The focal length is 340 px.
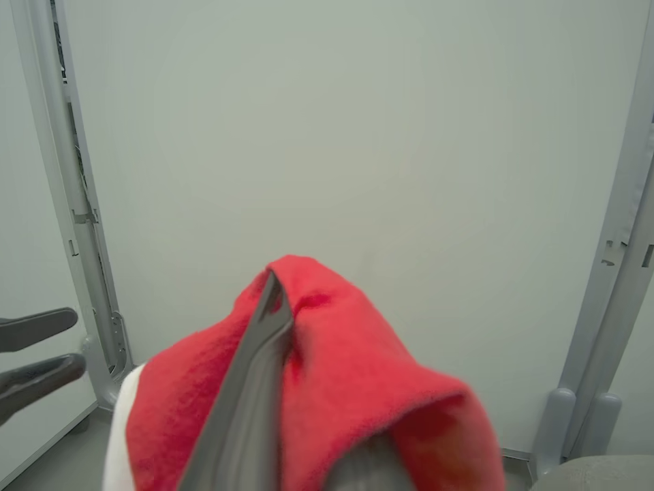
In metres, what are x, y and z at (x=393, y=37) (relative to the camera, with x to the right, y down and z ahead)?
(0.098, -0.309, 0.506)

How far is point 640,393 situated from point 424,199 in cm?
47.9

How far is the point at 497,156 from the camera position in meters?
0.54

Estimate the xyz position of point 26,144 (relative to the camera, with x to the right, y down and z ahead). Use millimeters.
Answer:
(-532, -181, 522)

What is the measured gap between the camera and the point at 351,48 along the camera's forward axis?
20.47 inches

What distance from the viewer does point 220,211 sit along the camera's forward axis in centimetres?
65.7

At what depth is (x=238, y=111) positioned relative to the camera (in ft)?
1.92

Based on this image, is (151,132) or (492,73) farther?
(151,132)

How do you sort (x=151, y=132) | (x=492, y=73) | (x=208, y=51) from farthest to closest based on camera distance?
(x=151, y=132) > (x=208, y=51) > (x=492, y=73)

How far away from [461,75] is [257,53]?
32.0 centimetres

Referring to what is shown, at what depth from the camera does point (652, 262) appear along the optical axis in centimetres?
53.7

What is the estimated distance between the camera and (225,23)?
54.1cm

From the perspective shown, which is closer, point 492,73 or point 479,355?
point 492,73

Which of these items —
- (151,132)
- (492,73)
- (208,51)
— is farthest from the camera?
(151,132)

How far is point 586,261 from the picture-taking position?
55.4cm

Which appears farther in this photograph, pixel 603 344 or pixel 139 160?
pixel 139 160

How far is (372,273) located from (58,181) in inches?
24.94

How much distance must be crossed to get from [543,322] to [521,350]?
0.06 metres

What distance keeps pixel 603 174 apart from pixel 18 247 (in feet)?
3.11

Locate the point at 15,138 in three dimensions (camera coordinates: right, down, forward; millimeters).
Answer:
(-537, -187, 504)

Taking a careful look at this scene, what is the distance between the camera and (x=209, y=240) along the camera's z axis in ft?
2.24

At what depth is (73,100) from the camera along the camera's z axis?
2.006 feet

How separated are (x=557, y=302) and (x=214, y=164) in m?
0.64
